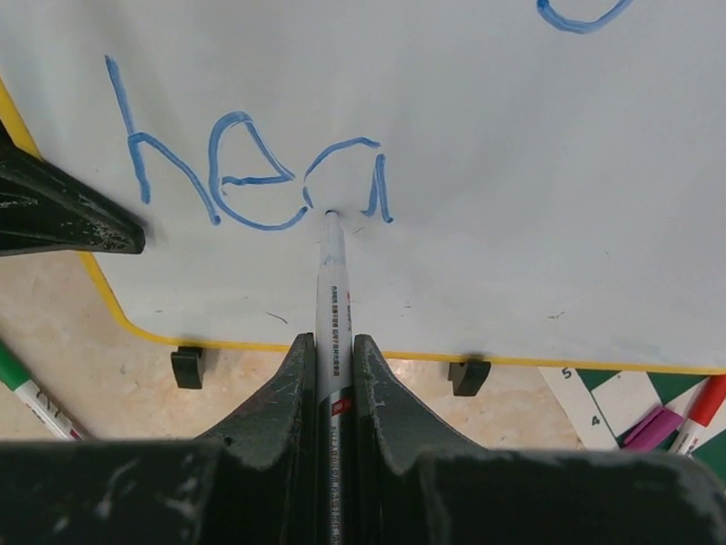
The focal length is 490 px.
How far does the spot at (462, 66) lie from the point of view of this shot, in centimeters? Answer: 13.7 centimeters
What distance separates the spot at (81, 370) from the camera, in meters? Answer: 0.273 meters
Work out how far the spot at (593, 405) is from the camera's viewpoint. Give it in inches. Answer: 11.9 inches
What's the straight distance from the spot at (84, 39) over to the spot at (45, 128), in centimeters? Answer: 3.8 centimeters
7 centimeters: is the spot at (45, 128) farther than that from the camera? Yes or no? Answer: Yes
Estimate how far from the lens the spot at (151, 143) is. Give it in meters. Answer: 0.155 meters
